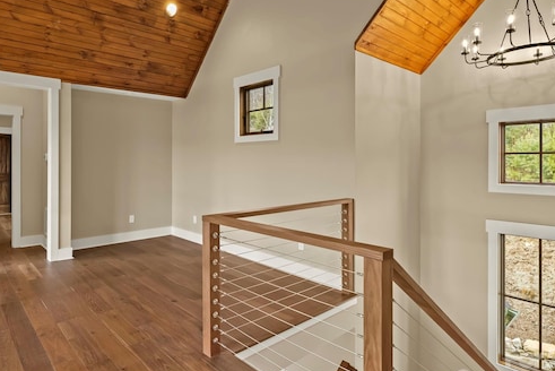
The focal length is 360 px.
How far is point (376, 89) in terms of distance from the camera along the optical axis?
4047 millimetres

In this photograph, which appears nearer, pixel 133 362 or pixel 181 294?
pixel 133 362

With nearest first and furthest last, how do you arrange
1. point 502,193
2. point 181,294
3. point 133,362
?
point 133,362 < point 181,294 < point 502,193

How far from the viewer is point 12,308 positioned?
3.18 metres

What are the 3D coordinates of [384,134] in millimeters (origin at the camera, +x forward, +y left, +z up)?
(4212, -1231, 597)

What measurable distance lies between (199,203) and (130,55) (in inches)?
94.2

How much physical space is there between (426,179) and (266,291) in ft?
9.05

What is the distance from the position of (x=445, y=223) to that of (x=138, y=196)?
4658 millimetres

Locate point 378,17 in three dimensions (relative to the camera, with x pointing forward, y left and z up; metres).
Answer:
(3.61, -1.00, 1.68)

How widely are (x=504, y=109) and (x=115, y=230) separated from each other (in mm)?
5672

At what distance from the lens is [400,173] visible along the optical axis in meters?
4.60

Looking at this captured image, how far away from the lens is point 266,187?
15.2ft

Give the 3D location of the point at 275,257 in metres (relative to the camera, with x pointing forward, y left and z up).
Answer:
(4.52, 0.03, -0.89)

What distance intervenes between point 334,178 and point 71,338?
2783 mm

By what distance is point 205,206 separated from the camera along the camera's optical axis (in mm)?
5630

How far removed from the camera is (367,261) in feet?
5.29

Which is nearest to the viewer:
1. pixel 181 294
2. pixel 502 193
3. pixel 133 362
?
pixel 133 362

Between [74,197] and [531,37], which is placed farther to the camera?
[74,197]

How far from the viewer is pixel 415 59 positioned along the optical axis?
15.2 feet

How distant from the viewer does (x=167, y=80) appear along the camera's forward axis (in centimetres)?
560

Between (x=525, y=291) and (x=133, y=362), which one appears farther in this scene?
(x=525, y=291)

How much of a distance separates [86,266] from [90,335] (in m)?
2.01

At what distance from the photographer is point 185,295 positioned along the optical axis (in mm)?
3615
